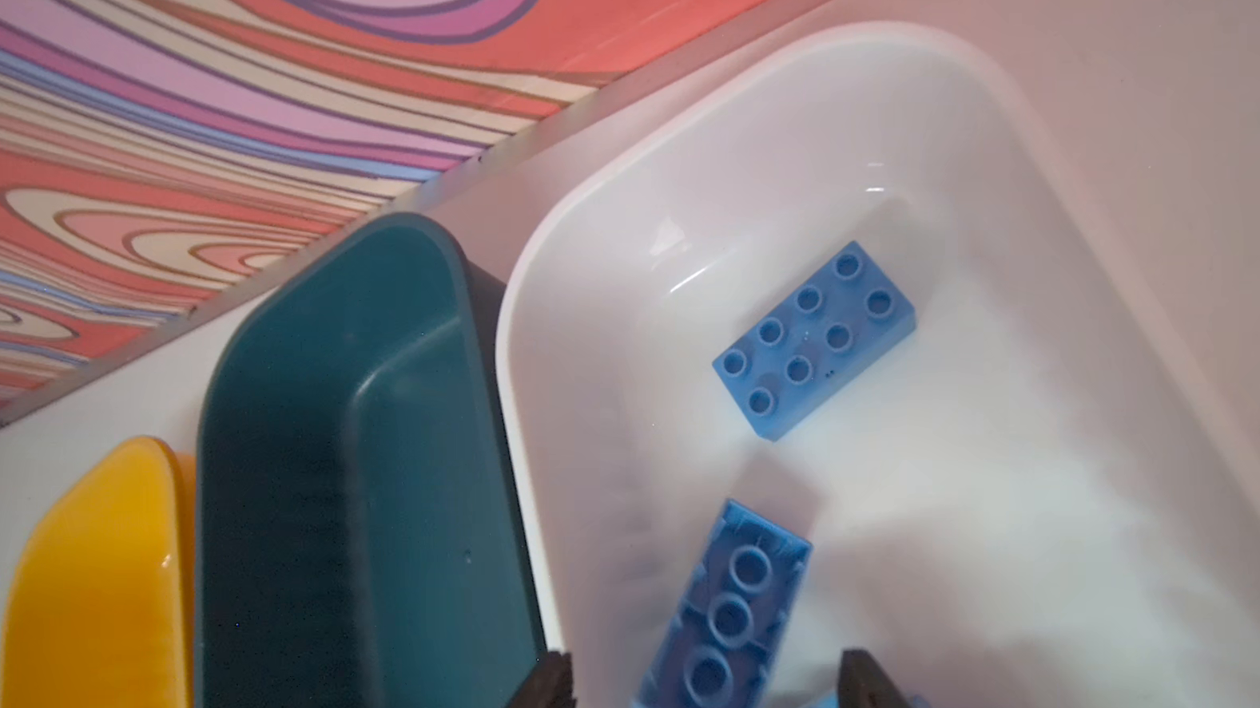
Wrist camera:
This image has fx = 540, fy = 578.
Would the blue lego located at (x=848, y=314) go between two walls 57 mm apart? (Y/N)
Y
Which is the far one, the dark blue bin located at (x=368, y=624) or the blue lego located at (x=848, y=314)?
the dark blue bin
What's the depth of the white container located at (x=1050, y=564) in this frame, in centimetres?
15.9 cm
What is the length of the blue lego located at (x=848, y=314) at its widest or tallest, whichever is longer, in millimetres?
63 mm
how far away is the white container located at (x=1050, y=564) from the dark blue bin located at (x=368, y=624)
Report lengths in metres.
0.291 m
